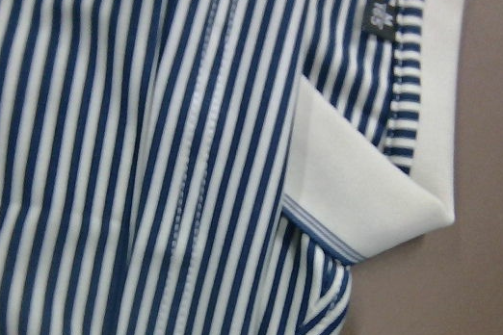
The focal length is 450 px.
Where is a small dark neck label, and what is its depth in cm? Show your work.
Location: (378, 21)
Edges: (364, 12), (395, 20)
Apparent span = sqrt((395 - 364)**2 + (20 - 12)**2) = 32 px
True span ~ 1.2 cm
Distance from the camera = focal length * true span / apparent span = 450 * 1.2 / 32 = 16.9 cm
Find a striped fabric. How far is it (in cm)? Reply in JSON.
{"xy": [136, 298], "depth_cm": 13.9}
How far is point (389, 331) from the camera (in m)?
0.167
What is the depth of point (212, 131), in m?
0.142
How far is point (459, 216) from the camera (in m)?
0.175
